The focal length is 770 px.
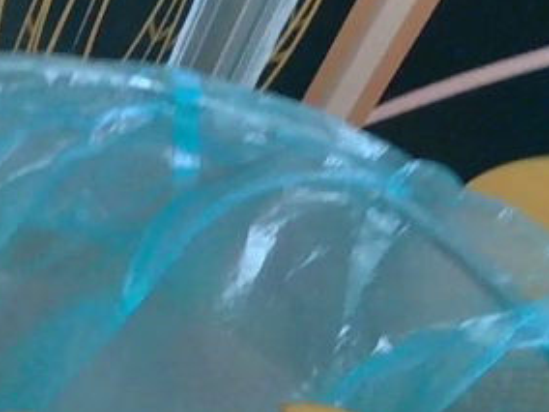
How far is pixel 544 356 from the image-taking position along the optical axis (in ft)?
0.791

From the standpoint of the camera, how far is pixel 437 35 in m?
0.409

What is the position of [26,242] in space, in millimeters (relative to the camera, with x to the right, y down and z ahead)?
(-81, 12, 242)

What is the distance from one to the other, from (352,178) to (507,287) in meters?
0.058

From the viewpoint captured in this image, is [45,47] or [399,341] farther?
[45,47]

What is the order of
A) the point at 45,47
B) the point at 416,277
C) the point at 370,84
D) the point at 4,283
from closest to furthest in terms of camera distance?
the point at 4,283
the point at 416,277
the point at 45,47
the point at 370,84

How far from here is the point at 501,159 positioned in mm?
401

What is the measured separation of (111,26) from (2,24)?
0.232 ft

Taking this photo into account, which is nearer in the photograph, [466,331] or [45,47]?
[466,331]

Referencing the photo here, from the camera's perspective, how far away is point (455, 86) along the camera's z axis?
1.339ft

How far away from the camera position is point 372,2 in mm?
427

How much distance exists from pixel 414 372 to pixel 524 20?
203 mm

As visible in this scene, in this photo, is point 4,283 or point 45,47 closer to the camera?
point 4,283

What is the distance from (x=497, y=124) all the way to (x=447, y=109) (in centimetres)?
2.7

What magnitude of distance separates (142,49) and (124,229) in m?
0.221

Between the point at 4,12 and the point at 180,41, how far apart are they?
13.0 cm

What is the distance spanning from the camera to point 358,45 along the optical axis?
438 millimetres

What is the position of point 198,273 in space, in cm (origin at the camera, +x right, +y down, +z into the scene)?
(-2.7, 2.3, 26.8)

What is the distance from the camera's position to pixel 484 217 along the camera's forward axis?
267mm

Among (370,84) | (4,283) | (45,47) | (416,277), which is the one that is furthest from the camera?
(370,84)

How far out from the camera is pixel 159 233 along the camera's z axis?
0.264 meters

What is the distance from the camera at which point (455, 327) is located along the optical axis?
252mm

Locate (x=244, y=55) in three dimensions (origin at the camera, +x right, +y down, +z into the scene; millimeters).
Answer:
(-19, -93, 470)
